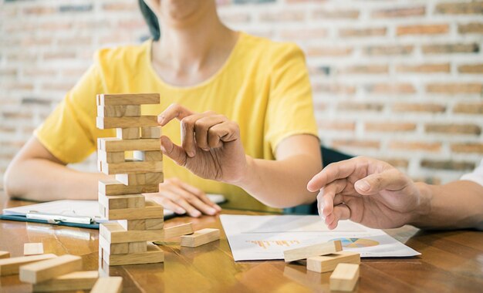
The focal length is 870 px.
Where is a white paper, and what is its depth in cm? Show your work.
Location: (303, 234)
Opposite edges: (224, 231), (419, 253)
Size in the image = √((419 − 224)² + (253 − 231)²) = 196 px
Actual size ≈ 25.1 cm
Distance = focal length × actual size / size in the image = 870 × 25.1 / 196 = 111.4 cm
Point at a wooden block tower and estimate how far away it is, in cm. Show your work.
Location: (129, 181)
Opposite edges: (127, 95), (132, 263)
Size in the image = √((132 − 127)² + (263 − 95)²) = 168 px
Actual size ≈ 19.0 cm
Distance = focal length × actual size / size in the image = 870 × 19.0 / 168 = 98.4 cm
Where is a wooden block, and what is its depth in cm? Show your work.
Location: (131, 167)
Opposite edges: (101, 168), (162, 166)
Size in the image = √((162 − 101)² + (168 − 166)²) = 61 px
Actual size ≈ 6.9 cm
Distance = focal length × actual size / size in the image = 870 × 6.9 / 61 = 98.4 cm
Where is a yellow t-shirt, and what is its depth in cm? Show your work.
Location: (227, 92)
Opposite edges: (35, 132), (310, 97)
Size in the image = √((310 − 35)² + (132 − 97)²) = 277 px
Actual size ≈ 51.5 cm
Distance = focal length × actual size / size in the image = 870 × 51.5 / 277 = 161.8 cm
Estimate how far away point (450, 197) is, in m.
1.182
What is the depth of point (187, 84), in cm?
163.6
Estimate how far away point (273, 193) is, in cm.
129.7
